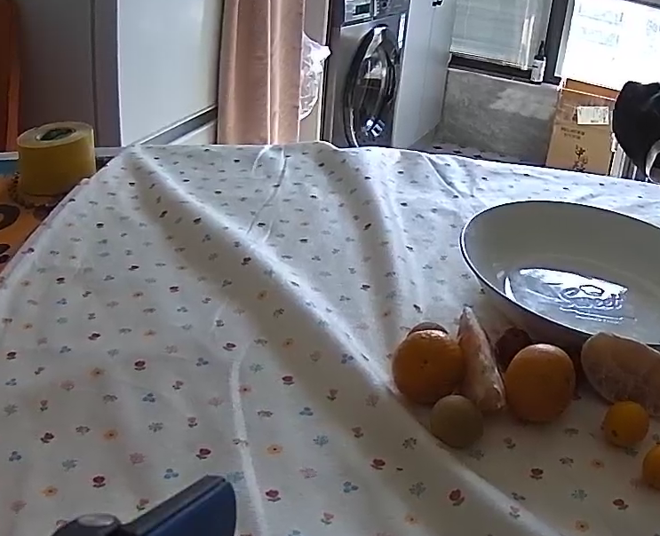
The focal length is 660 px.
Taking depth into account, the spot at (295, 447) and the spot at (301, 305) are 11.2 cm apart.
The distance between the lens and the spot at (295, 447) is 32.4 cm.
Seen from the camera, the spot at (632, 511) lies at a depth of 28.0 cm.
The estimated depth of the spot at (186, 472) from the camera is 30.6 cm.
